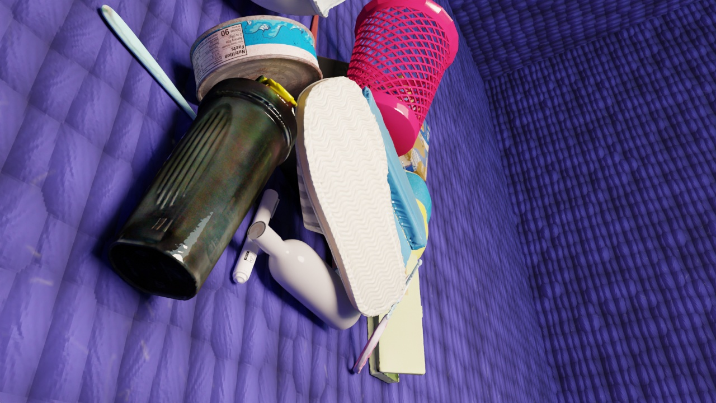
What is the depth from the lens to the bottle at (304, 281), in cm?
57.0
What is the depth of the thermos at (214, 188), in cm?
44.5
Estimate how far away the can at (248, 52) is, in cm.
53.4
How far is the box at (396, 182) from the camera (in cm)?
69.5
